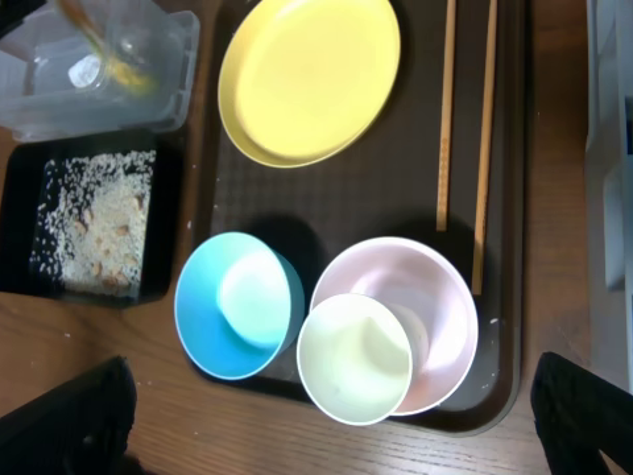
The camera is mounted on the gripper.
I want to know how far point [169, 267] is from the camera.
45.0 cm

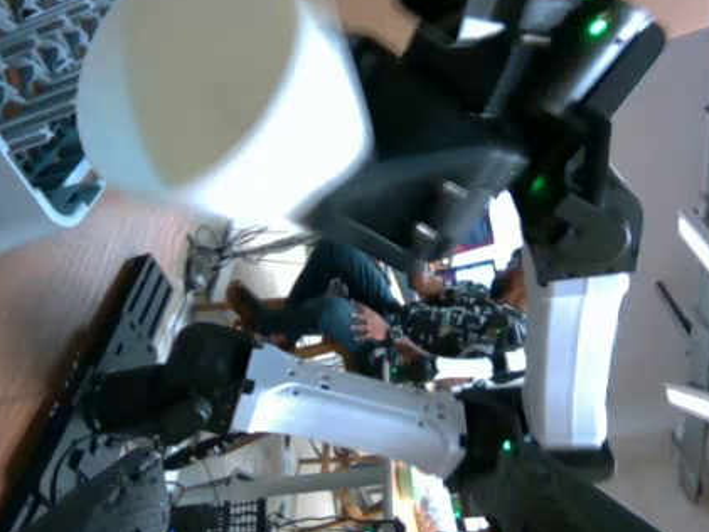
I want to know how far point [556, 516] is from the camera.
6.9 cm

